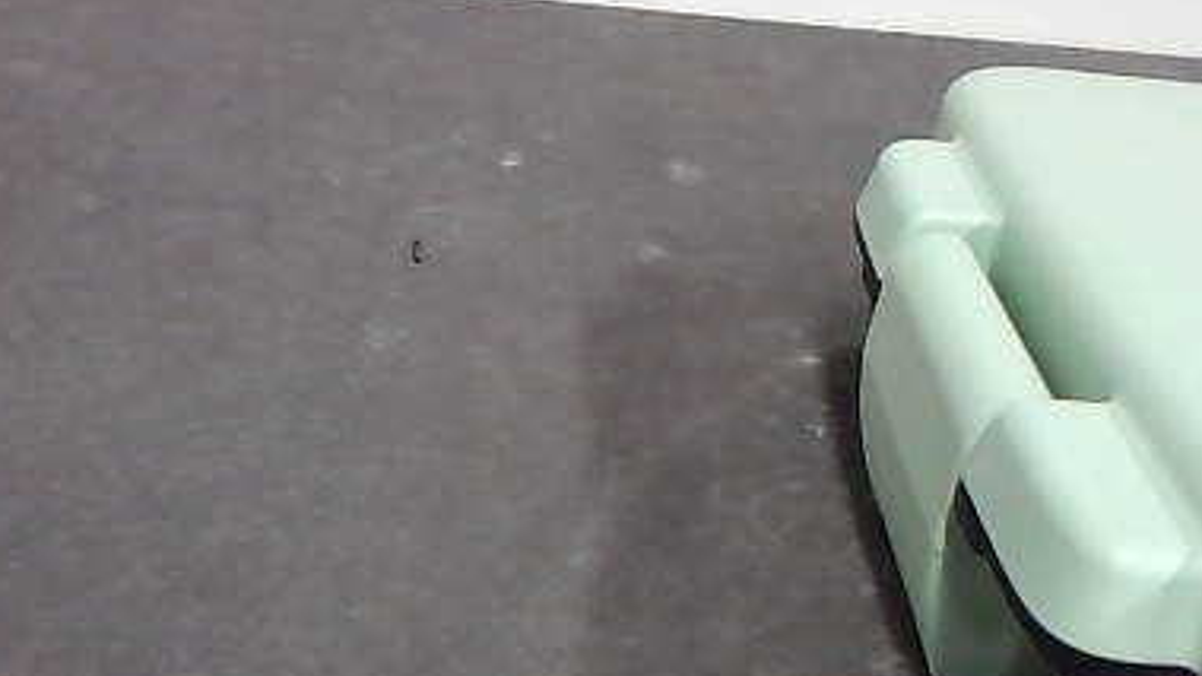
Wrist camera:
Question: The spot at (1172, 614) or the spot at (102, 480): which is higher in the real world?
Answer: spot at (1172, 614)

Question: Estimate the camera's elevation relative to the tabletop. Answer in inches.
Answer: 8.2

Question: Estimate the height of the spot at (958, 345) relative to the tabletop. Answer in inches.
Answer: 2.8

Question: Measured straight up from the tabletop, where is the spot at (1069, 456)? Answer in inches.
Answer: 3.0

